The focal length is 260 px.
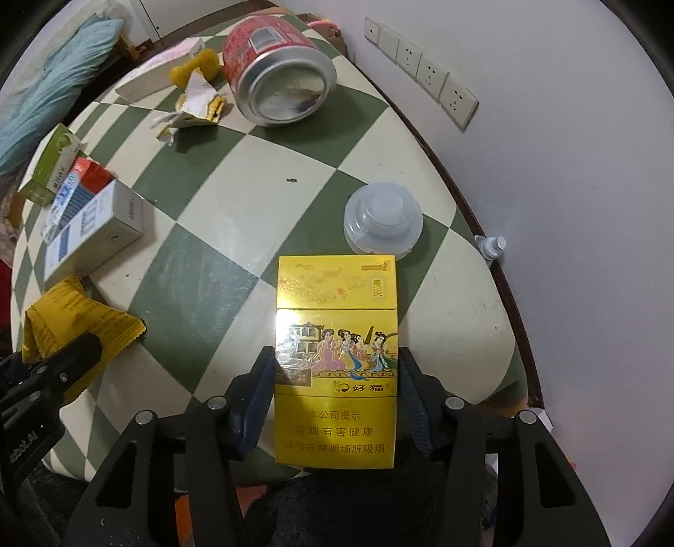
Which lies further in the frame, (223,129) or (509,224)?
(509,224)

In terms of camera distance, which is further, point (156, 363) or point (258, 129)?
point (258, 129)

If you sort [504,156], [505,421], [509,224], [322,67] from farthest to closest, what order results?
[509,224] > [504,156] > [322,67] > [505,421]

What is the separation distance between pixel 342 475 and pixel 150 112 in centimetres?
35.6

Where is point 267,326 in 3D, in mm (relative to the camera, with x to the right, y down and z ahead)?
(-35, 21, 131)

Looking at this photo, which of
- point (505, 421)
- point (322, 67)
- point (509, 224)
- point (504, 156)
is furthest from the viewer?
point (509, 224)

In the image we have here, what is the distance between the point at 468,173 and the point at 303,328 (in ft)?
1.777

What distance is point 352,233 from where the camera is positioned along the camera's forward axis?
124 mm

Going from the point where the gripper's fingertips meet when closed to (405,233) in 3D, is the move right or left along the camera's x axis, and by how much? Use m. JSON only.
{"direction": "right", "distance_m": 0.032}

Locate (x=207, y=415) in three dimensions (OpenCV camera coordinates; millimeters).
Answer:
(-39, 40, 66)

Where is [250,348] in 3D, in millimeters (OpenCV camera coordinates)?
(-45, 33, 129)

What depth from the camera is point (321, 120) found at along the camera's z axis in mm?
157

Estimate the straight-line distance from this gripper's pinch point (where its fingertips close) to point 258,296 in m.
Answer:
0.053

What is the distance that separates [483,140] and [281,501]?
0.573 metres

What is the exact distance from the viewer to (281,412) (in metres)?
0.104

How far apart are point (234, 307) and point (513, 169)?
479 millimetres

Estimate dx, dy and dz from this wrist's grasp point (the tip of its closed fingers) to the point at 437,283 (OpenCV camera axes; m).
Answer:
(0.054, -0.038, 0.004)

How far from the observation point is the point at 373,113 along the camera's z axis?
0.518 ft

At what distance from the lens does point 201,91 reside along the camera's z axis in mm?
152

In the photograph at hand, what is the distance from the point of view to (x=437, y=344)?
12.8cm

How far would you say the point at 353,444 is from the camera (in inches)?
3.85

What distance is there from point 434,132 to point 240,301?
600 mm

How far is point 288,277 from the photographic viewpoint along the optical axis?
0.116 meters

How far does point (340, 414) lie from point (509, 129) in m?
0.478

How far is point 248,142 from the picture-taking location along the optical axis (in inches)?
6.12

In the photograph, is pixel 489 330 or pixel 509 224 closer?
pixel 489 330

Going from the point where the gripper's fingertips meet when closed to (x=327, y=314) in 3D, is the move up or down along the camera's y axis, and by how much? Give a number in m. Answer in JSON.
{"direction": "up", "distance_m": 0.024}
